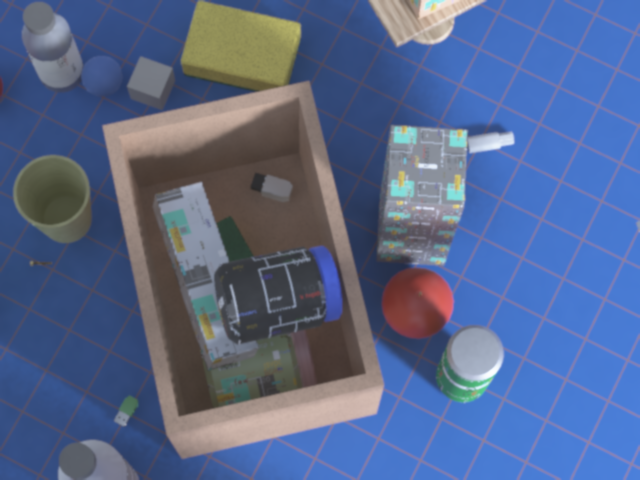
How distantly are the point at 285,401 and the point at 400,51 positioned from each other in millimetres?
457

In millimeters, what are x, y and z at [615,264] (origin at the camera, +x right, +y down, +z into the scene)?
(306, 25, 1595)

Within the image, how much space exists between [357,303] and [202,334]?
150 mm

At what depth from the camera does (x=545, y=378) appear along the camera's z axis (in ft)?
5.128

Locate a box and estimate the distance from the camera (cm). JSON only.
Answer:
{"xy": [421, 194], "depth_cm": 138.6}

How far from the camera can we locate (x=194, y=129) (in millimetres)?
1480

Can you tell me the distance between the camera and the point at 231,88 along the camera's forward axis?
164.3cm

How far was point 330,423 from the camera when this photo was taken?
1.543 metres

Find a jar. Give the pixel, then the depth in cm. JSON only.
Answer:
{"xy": [277, 293], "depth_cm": 138.2}

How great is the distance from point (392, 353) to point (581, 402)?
19.7cm

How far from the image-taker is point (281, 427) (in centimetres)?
149.2

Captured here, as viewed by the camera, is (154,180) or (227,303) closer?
(227,303)

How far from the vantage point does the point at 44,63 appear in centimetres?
156.1

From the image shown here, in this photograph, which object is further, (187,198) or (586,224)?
(586,224)

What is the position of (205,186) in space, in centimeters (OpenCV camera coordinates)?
(-12.0, -5.6, 161.1)

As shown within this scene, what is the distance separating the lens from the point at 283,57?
161.1 centimetres

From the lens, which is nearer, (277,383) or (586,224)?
(277,383)

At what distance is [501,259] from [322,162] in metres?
0.257

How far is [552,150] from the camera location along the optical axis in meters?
1.627
